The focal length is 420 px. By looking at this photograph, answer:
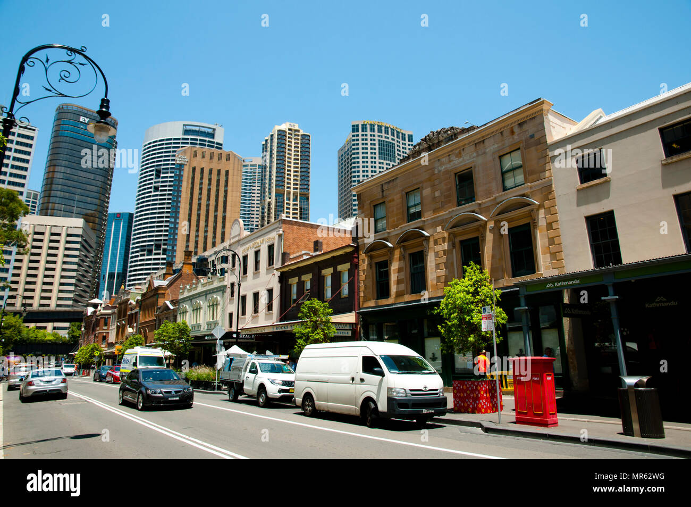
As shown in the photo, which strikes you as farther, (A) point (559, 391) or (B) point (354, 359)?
(A) point (559, 391)

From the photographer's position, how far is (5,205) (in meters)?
20.1

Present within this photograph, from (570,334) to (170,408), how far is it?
49.8 feet

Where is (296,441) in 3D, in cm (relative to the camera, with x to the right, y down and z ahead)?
(-105, 406, 911)

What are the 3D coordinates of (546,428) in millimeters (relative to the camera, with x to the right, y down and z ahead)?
(4890, 4261, 10266)

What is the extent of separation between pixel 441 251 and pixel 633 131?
9045 mm

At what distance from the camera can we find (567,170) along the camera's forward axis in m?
16.7

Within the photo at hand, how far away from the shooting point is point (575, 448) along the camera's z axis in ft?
27.9

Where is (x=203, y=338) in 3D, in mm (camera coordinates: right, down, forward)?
(-13377, 7981, 39781)

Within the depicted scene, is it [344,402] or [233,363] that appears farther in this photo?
[233,363]

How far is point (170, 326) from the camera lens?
3716 cm

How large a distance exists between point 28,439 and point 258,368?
9160 millimetres

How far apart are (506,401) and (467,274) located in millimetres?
5326

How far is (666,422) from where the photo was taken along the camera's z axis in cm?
1115

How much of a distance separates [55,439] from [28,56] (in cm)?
863

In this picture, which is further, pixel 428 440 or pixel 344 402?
pixel 344 402

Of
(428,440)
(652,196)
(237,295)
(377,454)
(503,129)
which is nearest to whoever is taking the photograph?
(377,454)

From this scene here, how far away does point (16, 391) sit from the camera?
104ft

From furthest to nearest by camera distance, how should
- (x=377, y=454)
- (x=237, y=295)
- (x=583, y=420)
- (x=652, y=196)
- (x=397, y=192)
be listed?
(x=237, y=295) → (x=397, y=192) → (x=652, y=196) → (x=583, y=420) → (x=377, y=454)

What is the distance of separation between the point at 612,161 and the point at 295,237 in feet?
78.1

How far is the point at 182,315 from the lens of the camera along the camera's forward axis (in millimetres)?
49562

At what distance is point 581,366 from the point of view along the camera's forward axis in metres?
15.1

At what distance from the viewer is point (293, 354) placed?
26.4 m
